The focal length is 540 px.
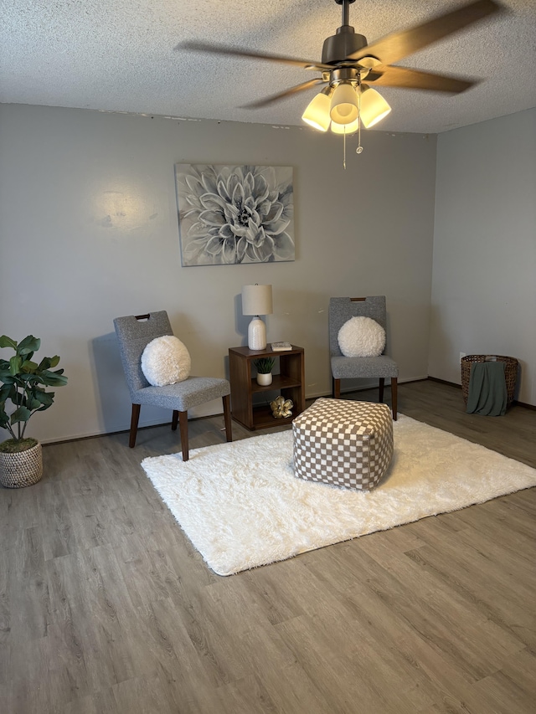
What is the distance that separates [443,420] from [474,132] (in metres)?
2.55

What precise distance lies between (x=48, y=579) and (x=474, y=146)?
15.2ft

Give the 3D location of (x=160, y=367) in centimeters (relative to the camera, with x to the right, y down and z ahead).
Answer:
(-75, 8, 373)

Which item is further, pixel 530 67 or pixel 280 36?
pixel 530 67

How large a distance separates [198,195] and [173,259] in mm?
538

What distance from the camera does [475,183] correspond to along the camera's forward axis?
480cm

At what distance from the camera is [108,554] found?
2564mm

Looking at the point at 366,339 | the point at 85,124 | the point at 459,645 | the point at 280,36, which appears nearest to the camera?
the point at 459,645

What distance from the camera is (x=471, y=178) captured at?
190 inches

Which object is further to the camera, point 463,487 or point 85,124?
point 85,124

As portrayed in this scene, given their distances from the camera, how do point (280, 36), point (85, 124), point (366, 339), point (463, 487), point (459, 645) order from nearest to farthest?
point (459, 645), point (280, 36), point (463, 487), point (85, 124), point (366, 339)

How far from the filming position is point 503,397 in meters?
4.29

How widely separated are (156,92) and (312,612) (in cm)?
310

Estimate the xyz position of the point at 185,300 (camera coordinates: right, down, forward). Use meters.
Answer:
(-0.66, -0.46, 4.30)

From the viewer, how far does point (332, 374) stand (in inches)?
184

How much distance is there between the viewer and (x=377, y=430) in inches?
120

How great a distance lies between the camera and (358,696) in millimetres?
1713

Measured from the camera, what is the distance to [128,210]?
400cm

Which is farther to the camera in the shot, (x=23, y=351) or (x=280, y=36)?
(x=23, y=351)

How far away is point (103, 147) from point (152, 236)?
2.31ft

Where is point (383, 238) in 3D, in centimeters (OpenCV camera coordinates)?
(109, -112, 505)

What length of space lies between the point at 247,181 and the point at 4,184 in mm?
1778

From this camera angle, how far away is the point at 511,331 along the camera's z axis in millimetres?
4590
